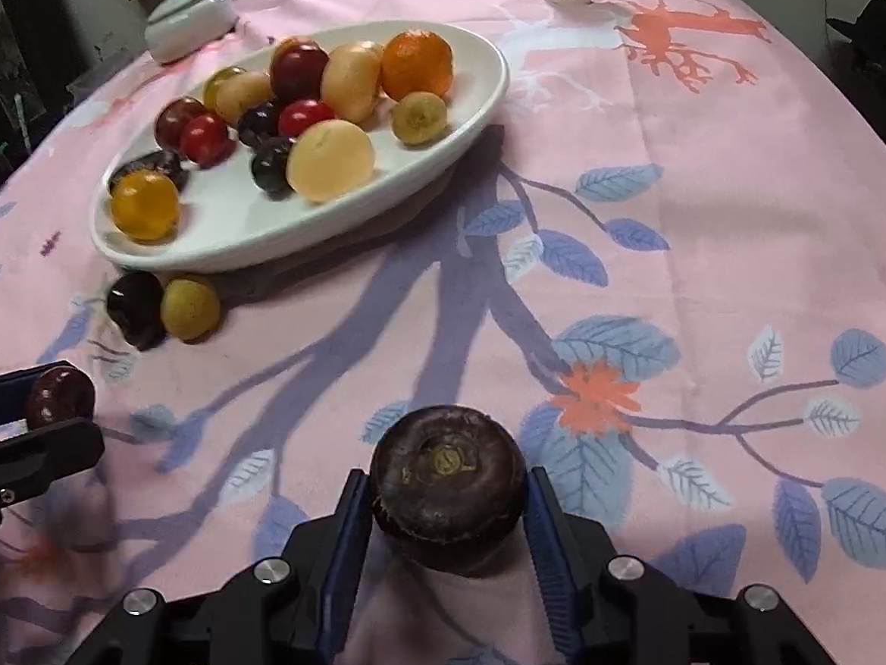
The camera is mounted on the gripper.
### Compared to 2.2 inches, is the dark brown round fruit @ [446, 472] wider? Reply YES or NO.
NO

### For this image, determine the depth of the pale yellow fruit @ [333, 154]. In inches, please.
About 6.8 inches

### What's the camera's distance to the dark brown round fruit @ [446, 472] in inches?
About 4.4 inches

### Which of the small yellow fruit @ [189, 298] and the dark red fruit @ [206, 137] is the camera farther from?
The dark red fruit

